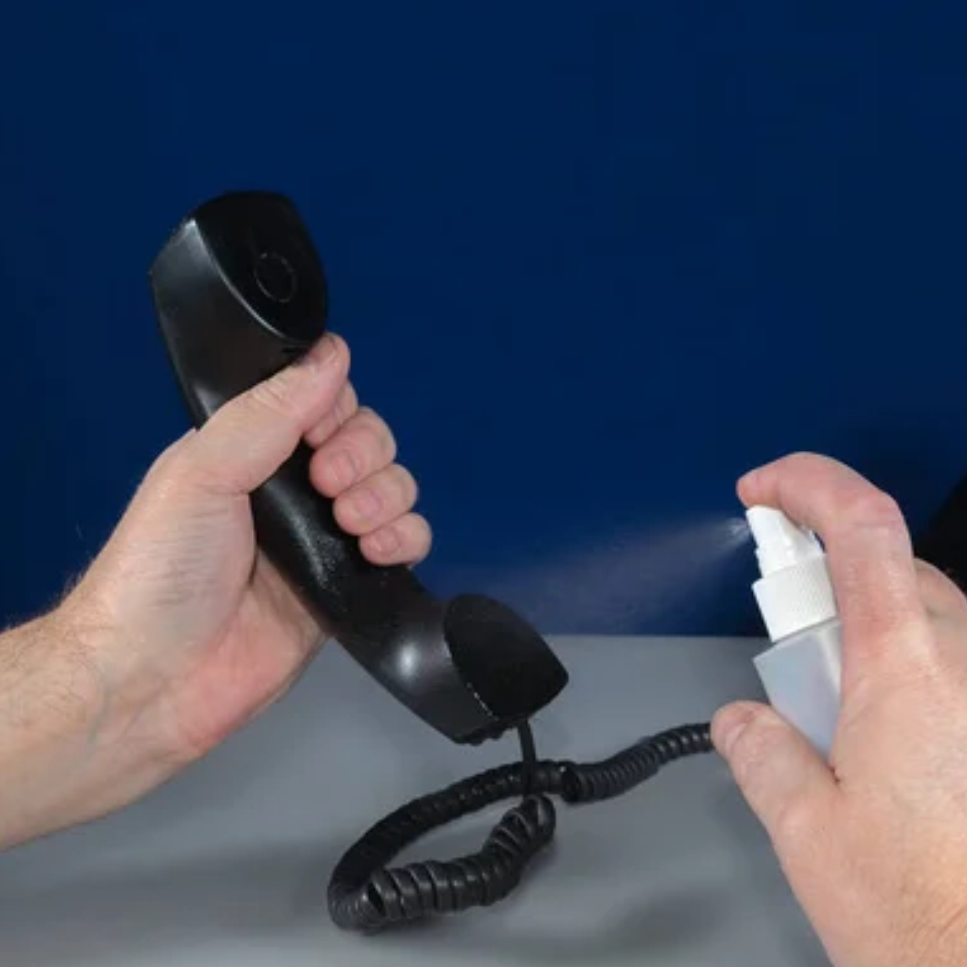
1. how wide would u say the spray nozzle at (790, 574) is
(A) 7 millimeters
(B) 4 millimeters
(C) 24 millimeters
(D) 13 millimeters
C
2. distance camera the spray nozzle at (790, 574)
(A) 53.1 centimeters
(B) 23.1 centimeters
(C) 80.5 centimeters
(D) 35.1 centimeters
C
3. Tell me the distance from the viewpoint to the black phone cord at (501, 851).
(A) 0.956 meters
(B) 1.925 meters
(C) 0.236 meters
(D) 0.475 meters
A
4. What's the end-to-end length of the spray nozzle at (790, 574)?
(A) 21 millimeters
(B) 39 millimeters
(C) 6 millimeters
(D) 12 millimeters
B
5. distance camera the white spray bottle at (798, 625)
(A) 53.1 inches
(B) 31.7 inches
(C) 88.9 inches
B
